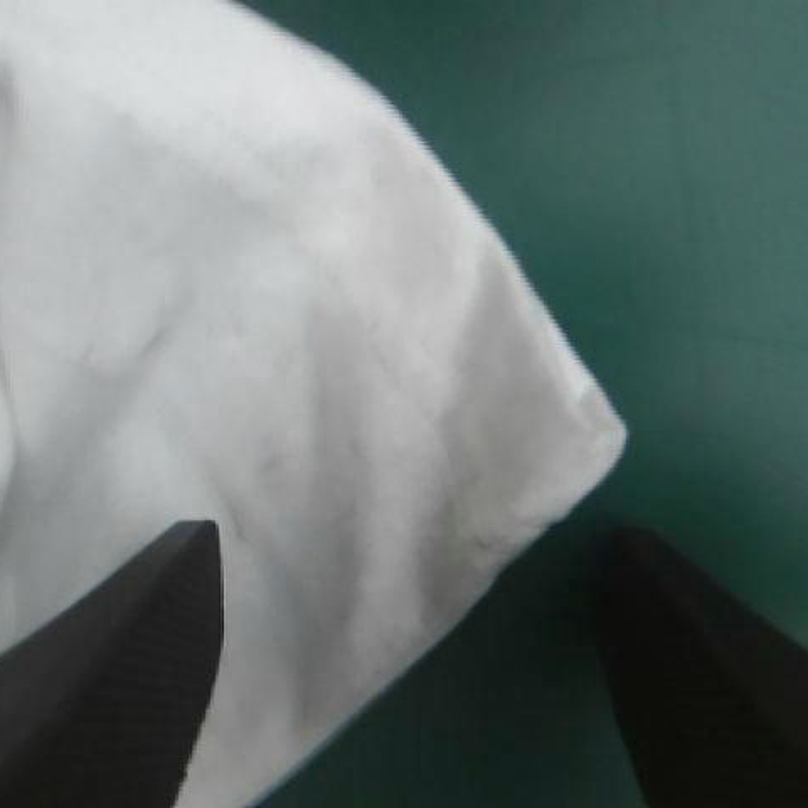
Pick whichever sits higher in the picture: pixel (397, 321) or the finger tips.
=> pixel (397, 321)
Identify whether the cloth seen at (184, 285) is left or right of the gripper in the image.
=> left
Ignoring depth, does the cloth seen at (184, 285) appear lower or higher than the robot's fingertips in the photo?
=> higher
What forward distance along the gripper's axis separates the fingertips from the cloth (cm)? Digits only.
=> 2.5
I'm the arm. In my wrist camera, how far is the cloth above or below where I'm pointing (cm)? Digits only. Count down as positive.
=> -3.8
